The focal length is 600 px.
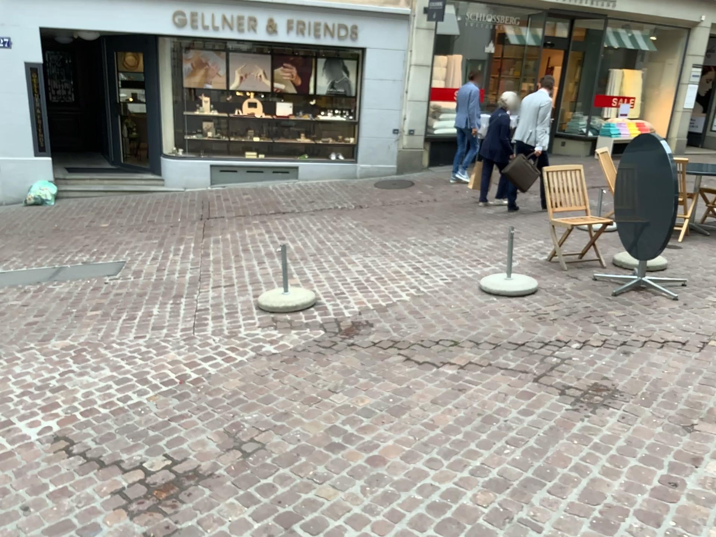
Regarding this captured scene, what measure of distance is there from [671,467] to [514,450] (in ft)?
2.08

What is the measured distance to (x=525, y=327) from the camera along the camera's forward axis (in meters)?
4.17

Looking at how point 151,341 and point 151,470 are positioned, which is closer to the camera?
point 151,470

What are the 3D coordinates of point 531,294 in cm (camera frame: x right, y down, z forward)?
(144, 20, 483)

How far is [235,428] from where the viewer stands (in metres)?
2.94

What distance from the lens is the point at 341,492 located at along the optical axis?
239 centimetres

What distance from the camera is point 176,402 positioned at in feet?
10.5

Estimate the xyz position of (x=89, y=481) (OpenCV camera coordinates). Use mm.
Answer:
(-1114, 901, 2549)

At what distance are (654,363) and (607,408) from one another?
2.42ft

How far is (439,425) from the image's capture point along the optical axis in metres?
2.90

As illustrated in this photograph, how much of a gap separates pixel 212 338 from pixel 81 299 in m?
1.58

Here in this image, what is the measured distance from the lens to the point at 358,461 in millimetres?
2613

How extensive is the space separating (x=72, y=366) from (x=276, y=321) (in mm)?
1383

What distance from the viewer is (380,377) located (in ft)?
11.3

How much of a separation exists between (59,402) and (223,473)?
1.26 meters

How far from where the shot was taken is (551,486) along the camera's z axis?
7.89 feet

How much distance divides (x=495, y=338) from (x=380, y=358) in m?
0.82

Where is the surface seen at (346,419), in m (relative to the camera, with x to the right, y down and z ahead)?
(-0.03, 0.75, 2.98)

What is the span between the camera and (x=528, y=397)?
3.15 meters
